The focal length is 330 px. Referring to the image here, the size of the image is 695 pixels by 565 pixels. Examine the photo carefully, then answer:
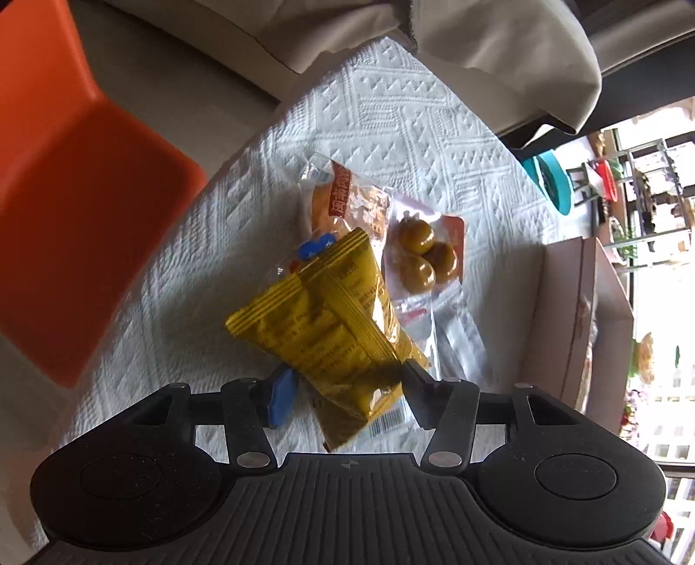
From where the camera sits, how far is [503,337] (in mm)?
269

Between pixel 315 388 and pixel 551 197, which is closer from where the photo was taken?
pixel 315 388

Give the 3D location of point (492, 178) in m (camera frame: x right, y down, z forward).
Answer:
(0.144, -0.108, 0.289)

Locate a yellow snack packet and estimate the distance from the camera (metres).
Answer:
[330, 322], 0.130 metres

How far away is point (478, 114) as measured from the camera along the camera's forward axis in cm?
50.6

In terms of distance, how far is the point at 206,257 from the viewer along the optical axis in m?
0.164

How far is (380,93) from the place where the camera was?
0.238 meters

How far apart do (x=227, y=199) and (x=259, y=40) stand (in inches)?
21.64

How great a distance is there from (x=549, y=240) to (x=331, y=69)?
302 millimetres

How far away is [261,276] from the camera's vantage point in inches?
6.98

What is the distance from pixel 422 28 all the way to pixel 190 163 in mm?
414

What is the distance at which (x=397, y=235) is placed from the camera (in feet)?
0.718

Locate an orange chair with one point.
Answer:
(65, 209)

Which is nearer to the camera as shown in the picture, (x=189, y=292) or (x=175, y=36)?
(x=189, y=292)

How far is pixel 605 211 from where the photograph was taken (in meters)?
1.787

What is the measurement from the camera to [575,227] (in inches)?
63.64

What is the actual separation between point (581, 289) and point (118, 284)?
1.635 feet

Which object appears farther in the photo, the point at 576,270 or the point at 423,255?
the point at 576,270

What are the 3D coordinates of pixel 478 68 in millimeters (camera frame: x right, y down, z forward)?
(212, -355, 410)
